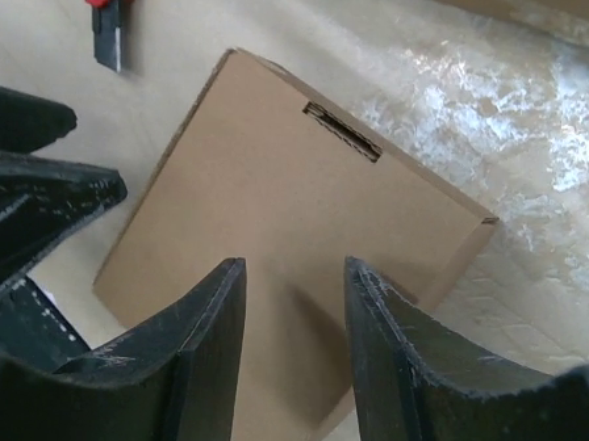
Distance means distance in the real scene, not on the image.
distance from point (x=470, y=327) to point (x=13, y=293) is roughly 0.26 m
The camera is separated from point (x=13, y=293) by 0.31 m.
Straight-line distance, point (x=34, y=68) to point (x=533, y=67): 0.27 m.
